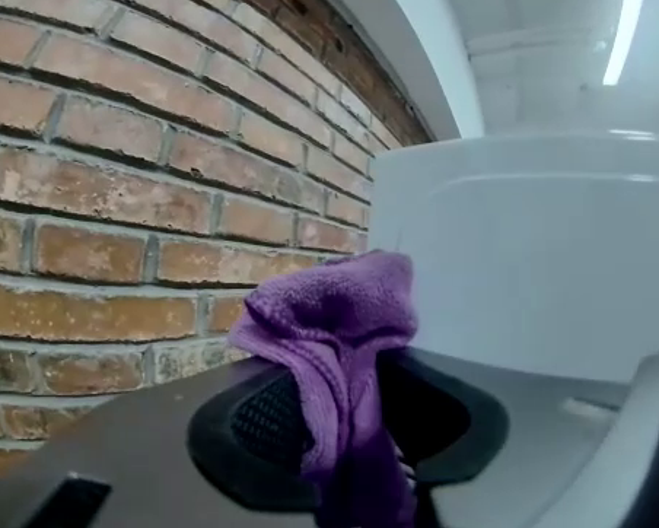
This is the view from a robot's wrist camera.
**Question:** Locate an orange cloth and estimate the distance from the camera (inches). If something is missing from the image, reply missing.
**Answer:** missing

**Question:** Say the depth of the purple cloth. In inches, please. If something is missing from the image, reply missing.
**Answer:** 3.5 inches

